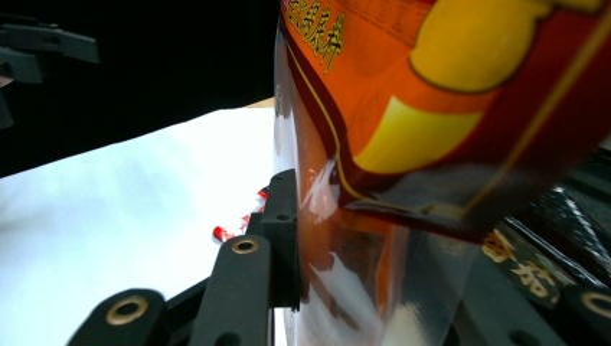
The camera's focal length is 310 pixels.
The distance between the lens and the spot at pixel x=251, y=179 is 49.9 centimeters.
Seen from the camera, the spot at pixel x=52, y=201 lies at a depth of 45.9 centimeters.
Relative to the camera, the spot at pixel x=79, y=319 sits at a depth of 32.3 centimeters.
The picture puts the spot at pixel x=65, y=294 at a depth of 34.3 centimeters.
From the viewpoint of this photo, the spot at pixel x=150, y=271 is 36.7 centimeters away.
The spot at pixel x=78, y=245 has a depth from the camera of 39.6 centimeters.
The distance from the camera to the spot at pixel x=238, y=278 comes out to 6.2 centimeters.
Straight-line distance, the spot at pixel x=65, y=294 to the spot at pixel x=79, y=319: 4.1 centimeters.
